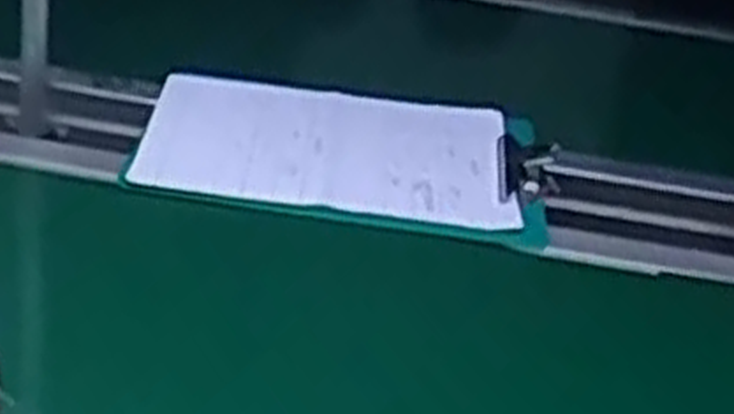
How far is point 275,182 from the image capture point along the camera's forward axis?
893 mm

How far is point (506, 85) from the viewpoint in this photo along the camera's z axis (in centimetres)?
168.9

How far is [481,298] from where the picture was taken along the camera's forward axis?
0.940 m

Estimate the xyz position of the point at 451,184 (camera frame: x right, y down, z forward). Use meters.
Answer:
(0.063, -0.017, 0.937)

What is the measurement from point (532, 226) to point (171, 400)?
0.413 metres

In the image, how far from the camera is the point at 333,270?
1.010 meters

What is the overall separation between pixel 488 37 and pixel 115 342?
2.242ft

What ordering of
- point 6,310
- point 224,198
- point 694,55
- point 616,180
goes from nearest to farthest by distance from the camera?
1. point 224,198
2. point 616,180
3. point 6,310
4. point 694,55

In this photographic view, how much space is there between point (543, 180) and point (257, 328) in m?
0.286

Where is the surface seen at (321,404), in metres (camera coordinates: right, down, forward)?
(-0.040, 0.170, 1.087)

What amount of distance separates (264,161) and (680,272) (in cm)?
30.7

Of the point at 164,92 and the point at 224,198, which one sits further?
the point at 164,92

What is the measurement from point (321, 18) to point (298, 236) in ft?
2.903

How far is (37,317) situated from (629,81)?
2.419 ft

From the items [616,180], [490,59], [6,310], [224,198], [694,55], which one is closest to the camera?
[224,198]

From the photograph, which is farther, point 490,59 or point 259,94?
point 490,59

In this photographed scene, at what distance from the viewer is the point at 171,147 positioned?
36.03 inches

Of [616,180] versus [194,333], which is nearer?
[616,180]

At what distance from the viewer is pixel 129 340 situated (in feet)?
3.690

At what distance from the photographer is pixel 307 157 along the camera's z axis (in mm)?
944

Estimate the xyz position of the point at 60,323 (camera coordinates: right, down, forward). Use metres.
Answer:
(-0.276, 0.105, 1.130)

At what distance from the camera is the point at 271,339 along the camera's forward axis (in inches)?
42.33

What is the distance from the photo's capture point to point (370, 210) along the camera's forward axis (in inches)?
35.40
